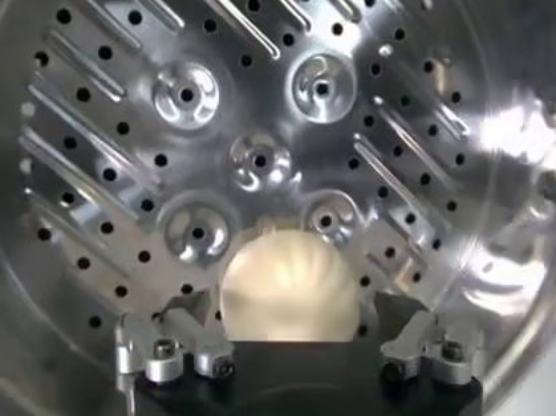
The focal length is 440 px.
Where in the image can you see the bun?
(291, 290)

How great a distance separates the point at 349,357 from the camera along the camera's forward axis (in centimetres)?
15.7

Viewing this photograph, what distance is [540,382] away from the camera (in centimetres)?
49.4

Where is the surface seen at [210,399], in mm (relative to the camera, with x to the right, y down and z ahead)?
(-20, 58, 133)

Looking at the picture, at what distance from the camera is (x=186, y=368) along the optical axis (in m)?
0.148

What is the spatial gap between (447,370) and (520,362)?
0.367ft

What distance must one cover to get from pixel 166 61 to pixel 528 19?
18.0 cm

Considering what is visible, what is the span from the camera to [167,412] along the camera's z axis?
127 mm

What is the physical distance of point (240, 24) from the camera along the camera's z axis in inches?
9.02

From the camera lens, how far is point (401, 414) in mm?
128

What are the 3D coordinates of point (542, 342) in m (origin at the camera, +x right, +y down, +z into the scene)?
(0.130, 0.066, 0.217)

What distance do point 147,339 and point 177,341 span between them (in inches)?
0.41

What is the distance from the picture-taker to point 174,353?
0.145 meters

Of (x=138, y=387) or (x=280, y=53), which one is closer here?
(x=138, y=387)

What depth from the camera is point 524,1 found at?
20.7 cm

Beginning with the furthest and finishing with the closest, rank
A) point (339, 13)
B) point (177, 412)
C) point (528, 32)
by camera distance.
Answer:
point (339, 13) → point (528, 32) → point (177, 412)

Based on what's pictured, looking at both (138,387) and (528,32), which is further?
(528,32)

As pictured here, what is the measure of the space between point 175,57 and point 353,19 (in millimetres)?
99

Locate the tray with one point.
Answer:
(109, 125)
